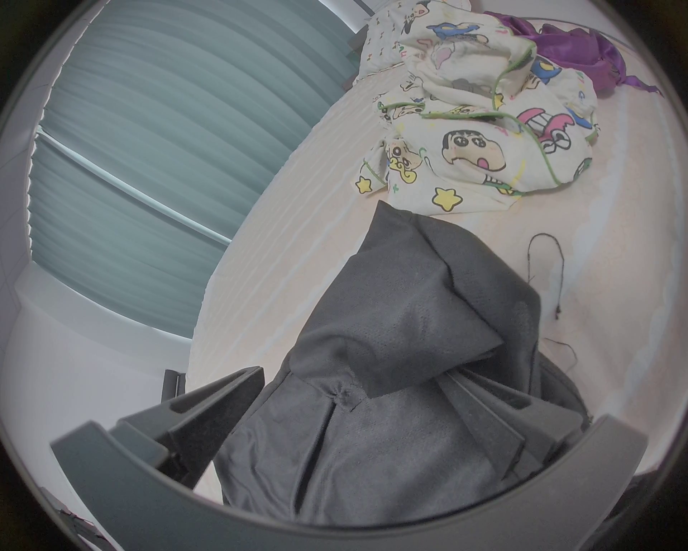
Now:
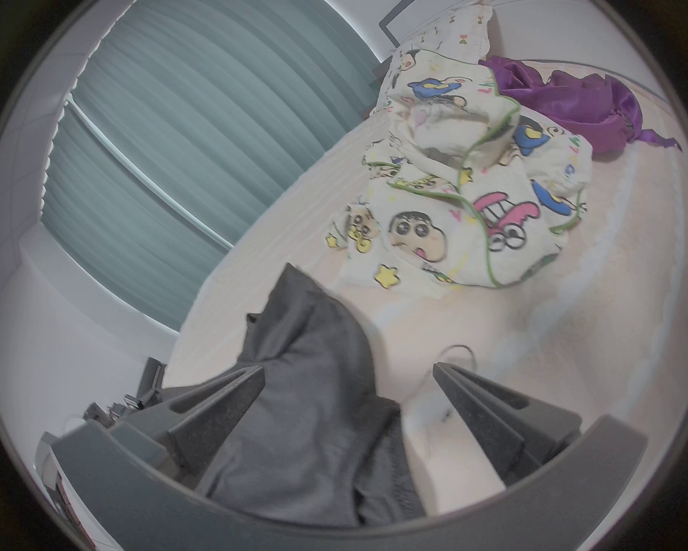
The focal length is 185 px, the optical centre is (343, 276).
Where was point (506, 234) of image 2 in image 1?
[554, 138]
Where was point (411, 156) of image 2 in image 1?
[436, 91]
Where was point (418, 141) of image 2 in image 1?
[445, 74]
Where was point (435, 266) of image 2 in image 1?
[497, 176]
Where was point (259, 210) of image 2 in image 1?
[252, 198]
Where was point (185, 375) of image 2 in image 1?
[207, 376]
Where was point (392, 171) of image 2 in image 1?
[417, 109]
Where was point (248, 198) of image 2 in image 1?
[240, 189]
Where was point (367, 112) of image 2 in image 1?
[349, 83]
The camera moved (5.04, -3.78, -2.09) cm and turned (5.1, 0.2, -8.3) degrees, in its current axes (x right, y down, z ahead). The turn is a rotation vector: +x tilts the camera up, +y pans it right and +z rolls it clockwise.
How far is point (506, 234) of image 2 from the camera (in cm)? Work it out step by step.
In image 1: (554, 138)
Lens distortion: too large to triangulate
Depth by eye ~ 8.4 cm
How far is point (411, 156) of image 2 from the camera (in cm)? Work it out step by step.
In image 1: (436, 91)
Lens distortion: too large to triangulate
Depth by eye ~ 15.7 cm
